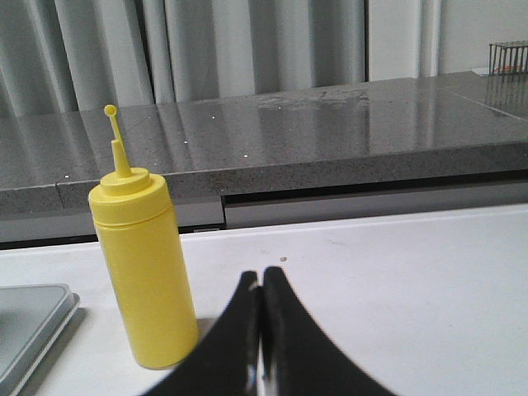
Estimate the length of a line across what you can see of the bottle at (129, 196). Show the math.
Physical size ≈ 23.8 cm
Edge pixels: (106, 105), (171, 364)
Size in pixels = √((171 − 106)² + (364 − 105)²) = 267 px
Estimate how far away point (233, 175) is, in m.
0.554
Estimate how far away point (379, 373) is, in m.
0.333
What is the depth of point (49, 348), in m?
0.401
